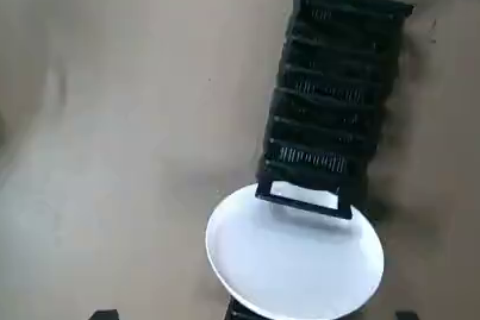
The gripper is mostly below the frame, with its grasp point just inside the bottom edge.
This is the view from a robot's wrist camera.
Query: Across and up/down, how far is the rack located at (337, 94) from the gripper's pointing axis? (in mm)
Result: 63 mm to the right, 79 mm up.
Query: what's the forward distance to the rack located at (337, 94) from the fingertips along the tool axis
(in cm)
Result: 35.0 cm.
